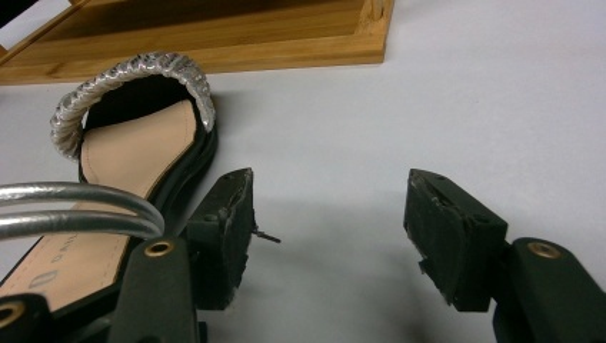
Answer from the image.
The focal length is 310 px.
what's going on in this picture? an open gripper is over a pale surface, with a sandal on the left and part of a wooden tray at the top.
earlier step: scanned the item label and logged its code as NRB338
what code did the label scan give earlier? it was NRB338
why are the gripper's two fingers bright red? they aren't red, they're black.
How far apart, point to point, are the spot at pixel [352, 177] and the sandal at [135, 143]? 12.5 centimeters
